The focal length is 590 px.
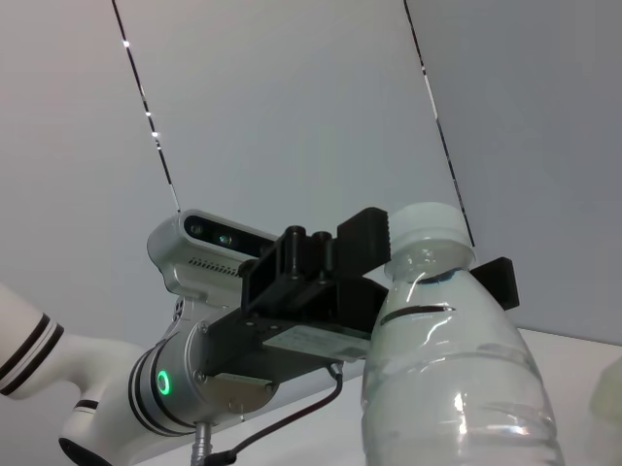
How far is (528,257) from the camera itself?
790mm

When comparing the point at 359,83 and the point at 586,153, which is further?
the point at 359,83

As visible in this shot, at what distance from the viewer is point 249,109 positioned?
81.6cm

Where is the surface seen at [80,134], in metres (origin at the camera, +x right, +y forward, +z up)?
(-0.301, 0.752, 0.127)

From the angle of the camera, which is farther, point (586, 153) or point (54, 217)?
point (54, 217)

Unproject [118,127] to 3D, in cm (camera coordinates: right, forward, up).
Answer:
(-25.8, 76.5, 13.8)

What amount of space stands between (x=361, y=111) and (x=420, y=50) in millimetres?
130

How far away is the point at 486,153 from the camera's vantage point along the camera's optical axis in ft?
2.651

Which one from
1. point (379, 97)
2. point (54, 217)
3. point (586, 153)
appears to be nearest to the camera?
point (586, 153)

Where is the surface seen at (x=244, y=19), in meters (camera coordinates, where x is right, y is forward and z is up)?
(-0.101, 0.813, 0.295)

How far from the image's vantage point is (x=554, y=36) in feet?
2.002

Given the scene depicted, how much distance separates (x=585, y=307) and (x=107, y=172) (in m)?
0.615

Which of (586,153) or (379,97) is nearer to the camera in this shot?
(586,153)

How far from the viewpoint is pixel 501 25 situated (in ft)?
2.249

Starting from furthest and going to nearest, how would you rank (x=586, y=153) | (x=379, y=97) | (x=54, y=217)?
(x=379, y=97) > (x=54, y=217) > (x=586, y=153)

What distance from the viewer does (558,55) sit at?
0.616 m

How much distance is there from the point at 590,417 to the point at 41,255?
638 mm

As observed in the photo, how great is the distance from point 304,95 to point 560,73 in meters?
0.349

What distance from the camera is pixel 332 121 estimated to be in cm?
85.1

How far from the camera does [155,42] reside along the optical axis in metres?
0.779

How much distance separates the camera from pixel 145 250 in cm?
77.6

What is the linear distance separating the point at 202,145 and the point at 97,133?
0.433ft

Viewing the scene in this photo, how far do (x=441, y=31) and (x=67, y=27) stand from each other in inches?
19.21
